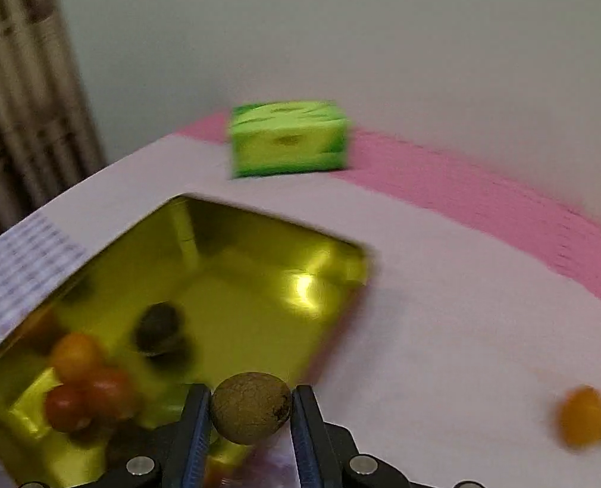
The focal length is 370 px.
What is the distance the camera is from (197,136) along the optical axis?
0.535 meters

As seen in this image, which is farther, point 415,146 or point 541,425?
point 415,146

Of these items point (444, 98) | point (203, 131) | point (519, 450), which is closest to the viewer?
point (519, 450)

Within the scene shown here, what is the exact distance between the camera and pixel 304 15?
18.14 inches

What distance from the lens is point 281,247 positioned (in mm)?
278

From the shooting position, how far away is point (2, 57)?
0.678 meters

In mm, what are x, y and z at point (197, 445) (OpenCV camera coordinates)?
(-25, 51, 80)

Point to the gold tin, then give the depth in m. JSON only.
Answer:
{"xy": [299, 284], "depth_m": 0.275}

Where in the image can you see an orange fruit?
[582,416]

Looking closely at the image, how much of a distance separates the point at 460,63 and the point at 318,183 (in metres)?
0.240

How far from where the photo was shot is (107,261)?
0.814 feet

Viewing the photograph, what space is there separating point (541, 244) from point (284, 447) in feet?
1.023

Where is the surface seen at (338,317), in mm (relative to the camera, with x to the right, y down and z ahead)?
(21, 39, 193)

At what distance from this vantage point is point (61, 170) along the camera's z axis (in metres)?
0.976

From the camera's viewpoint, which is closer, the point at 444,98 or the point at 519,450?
the point at 519,450

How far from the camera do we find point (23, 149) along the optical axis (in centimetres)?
83.6

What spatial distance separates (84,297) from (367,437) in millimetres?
217

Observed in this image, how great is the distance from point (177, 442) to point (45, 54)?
119.7 centimetres

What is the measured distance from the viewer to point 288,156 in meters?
0.406
